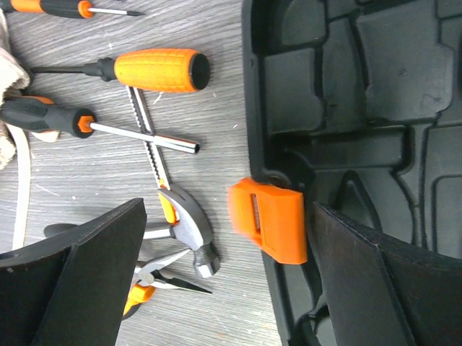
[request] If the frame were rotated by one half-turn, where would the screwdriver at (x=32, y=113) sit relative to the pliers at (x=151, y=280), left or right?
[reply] right
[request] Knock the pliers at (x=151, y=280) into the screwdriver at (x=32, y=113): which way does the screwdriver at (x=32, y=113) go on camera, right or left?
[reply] left
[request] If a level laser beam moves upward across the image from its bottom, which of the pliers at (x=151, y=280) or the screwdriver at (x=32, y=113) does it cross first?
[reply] the pliers
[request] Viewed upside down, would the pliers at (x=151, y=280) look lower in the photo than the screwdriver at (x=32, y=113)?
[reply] no
